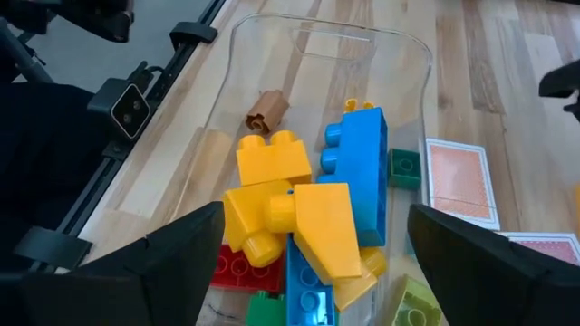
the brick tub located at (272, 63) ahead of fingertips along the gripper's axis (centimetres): 31.3
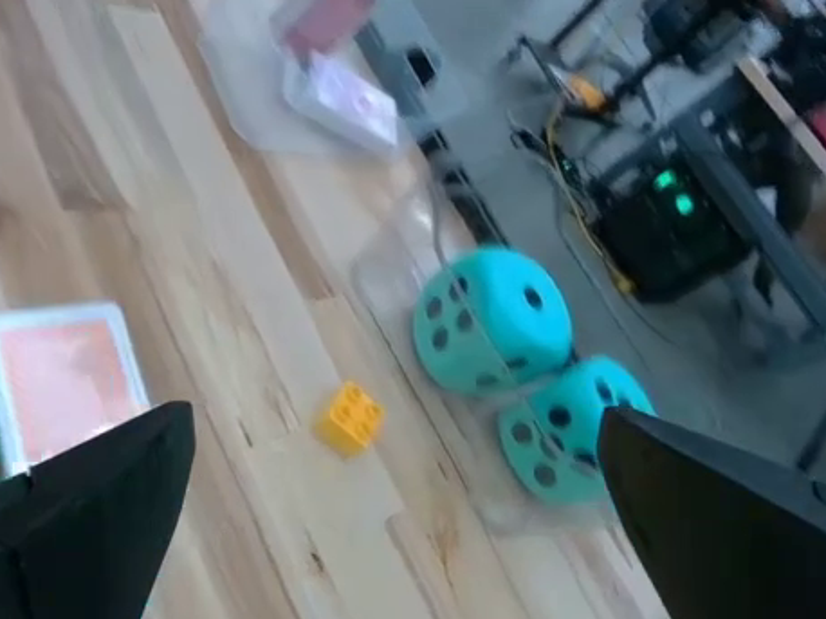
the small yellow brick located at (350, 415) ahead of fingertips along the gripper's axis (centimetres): 21.2
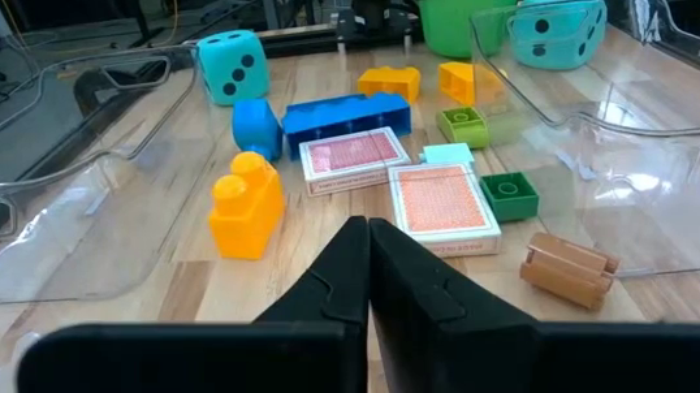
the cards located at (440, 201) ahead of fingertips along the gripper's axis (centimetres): 18.4
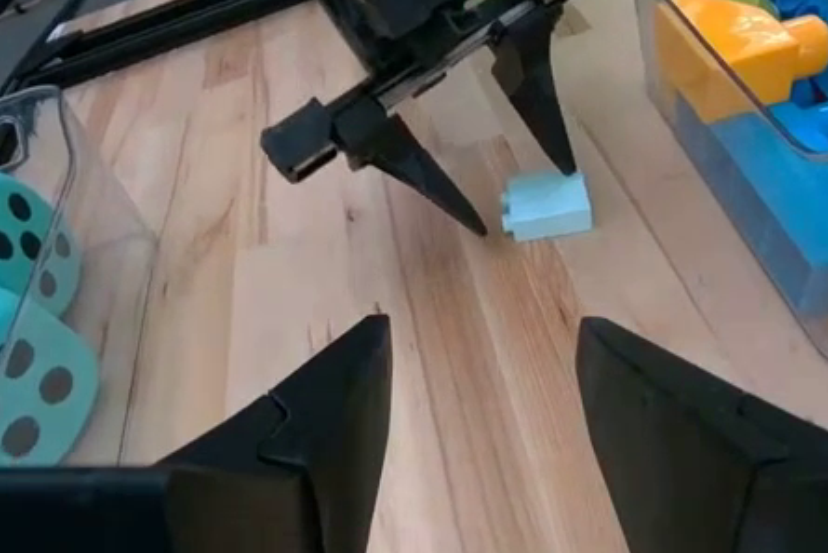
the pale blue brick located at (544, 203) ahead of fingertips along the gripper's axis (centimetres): 19.5
